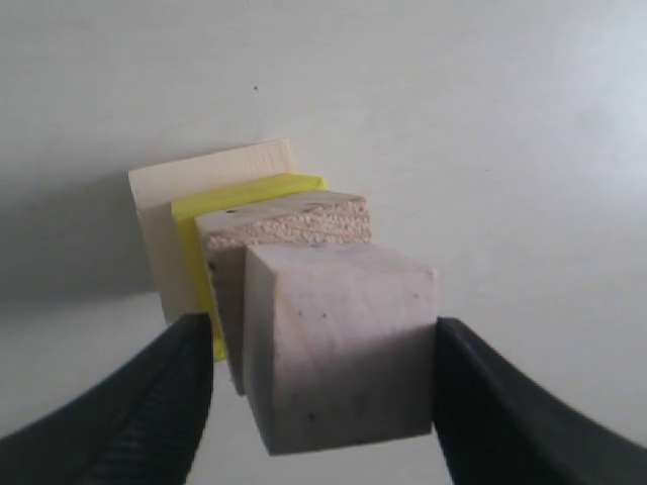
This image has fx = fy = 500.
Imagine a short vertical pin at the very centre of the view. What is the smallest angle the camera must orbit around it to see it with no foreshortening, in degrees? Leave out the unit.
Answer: 70
